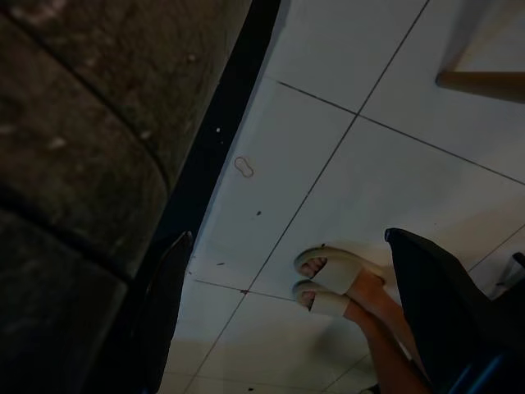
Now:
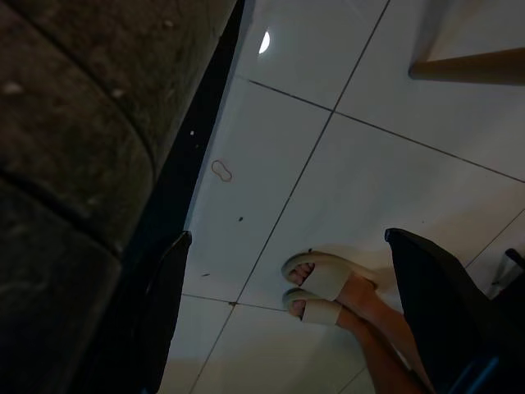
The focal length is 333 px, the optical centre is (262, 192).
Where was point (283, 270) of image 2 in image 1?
[295, 263]
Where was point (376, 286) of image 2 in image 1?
[385, 282]
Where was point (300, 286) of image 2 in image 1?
[311, 279]
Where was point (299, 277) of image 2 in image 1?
[310, 271]
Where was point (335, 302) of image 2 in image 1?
[344, 296]
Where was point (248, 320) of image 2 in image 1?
[258, 308]
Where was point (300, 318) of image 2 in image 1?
[308, 309]
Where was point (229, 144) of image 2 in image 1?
[253, 142]
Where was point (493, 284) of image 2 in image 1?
[497, 285]
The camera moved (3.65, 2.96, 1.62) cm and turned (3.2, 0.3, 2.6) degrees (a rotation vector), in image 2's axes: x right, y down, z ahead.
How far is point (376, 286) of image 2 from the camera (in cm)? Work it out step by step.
Match in image 1: (385, 282)
Lens distortion: small
With the camera's turn undone = (385, 282) rotated by (-3.2, -0.3, -2.6) degrees = (389, 296)
Parallax in x = 389 - 376 = 13 px
Pixels from centre = 389 - 262 = 127 px
Depth = (focal length * move right - pixels from centre * move ahead) / parallax = (333 * 3.65 - 127 * 1.62) / 13 = (1215.45 - 205.74) / 13 = 1009.71 / 13 = 77.7 cm
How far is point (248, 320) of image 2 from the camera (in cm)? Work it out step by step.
Match in image 1: (258, 308)
Lens distortion: small
With the camera's turn undone = (258, 308) rotated by (-3.2, -0.3, -2.6) degrees = (262, 329)
Parallax in x = 262 - 248 = 14 px
Pixels from centre = 262 - 262 = 0 px
Depth = (focal length * move right - pixels from centre * move ahead) / parallax = (333 * 3.65 - 0 * 1.62) / 14 = (1215.45 - 0) / 14 = 1215.45 / 14 = 86.8 cm
